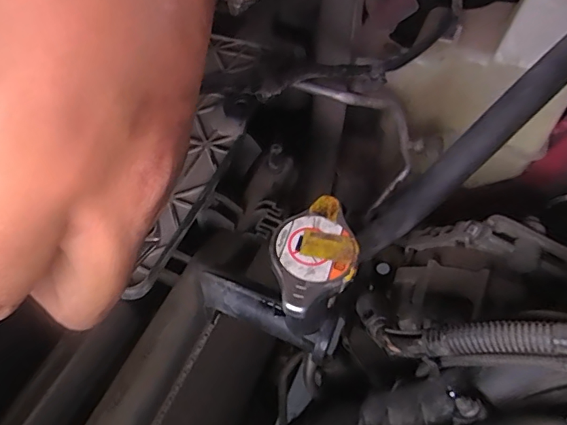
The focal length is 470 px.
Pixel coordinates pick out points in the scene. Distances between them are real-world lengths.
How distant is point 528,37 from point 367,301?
10.20 inches

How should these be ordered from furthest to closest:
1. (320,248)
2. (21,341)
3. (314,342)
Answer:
(21,341) > (314,342) > (320,248)

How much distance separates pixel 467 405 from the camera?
0.31 m

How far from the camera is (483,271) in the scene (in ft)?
1.36

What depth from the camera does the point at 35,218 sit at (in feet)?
0.32

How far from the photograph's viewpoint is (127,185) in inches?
4.39

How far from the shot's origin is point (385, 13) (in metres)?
0.44

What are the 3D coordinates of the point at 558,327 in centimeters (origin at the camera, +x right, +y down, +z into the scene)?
(15.1, 6.4, 29.4)

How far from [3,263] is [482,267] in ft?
1.28

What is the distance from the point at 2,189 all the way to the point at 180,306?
0.724ft

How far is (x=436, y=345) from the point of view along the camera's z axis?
323mm

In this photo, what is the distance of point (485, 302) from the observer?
1.314 ft

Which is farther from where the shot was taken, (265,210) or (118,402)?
(265,210)

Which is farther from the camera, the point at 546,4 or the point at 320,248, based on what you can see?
the point at 546,4

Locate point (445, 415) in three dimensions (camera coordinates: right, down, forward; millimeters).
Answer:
(104, 135, 341)

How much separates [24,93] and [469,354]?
305mm

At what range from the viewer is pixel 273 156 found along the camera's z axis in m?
0.40

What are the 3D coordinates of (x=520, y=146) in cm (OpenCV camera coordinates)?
(22.1, -6.4, 48.5)

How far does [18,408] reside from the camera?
0.25 metres

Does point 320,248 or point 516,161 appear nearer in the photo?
point 320,248

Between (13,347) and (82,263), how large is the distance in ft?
1.42

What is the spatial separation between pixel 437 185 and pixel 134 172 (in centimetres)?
24.6

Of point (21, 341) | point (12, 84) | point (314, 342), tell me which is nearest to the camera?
point (12, 84)
